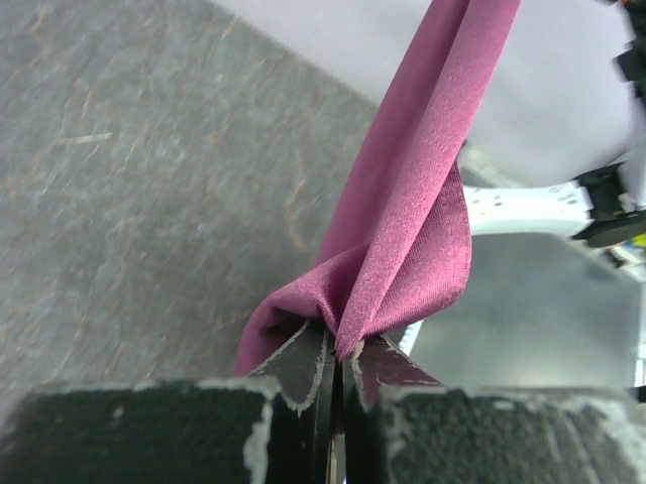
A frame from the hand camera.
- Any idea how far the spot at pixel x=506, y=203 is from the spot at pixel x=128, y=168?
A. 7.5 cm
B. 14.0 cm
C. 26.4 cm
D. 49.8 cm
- D
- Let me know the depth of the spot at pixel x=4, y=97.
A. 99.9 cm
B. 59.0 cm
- B
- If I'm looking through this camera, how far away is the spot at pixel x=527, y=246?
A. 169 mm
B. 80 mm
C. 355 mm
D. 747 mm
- D
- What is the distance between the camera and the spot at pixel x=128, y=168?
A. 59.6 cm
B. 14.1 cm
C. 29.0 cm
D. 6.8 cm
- A
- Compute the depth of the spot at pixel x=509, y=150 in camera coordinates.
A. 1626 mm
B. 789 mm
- B
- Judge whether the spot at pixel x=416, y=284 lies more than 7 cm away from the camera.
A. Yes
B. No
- A
